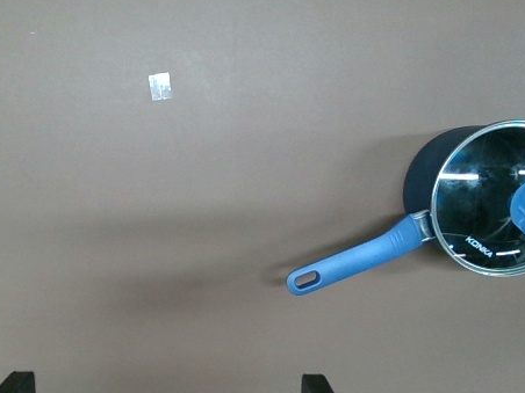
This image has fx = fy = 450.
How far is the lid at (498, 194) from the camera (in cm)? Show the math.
Real span ~ 16.9 cm
Edge pixels: (498, 123), (498, 273)
Span in the image = 273 - 123 = 150 px
Distance = focal length * real span / span in the image = 450 * 16.9 / 150 = 50.7 cm
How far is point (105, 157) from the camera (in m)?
0.56
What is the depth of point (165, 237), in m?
0.57
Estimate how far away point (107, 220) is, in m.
0.57
